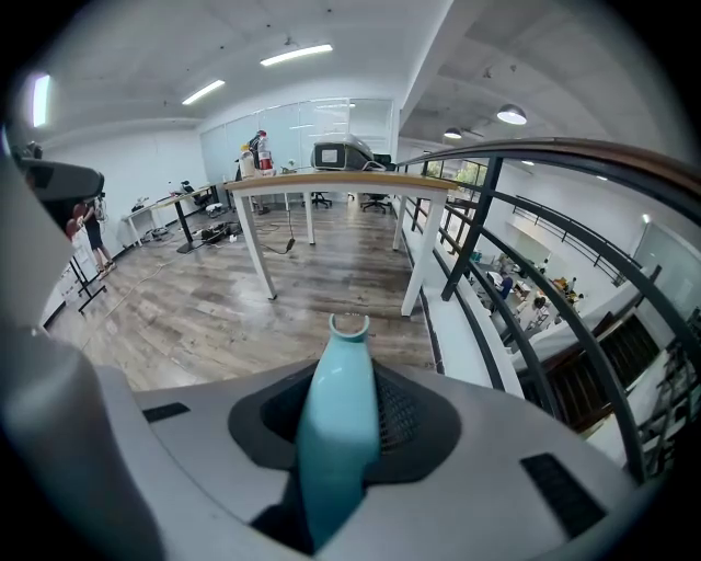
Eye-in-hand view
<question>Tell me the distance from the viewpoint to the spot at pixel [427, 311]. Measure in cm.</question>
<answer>About 97.1 centimetres</answer>
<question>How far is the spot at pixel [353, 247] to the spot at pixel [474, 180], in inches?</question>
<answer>About 279.2 inches</answer>
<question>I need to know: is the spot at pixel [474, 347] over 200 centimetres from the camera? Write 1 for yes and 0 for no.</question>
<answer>0</answer>
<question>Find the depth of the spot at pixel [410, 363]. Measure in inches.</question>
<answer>About 29.8 inches</answer>
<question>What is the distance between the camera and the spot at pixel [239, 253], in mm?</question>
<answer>About 1657 millimetres</answer>
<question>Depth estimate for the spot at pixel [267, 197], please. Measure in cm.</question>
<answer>About 385.9 centimetres</answer>
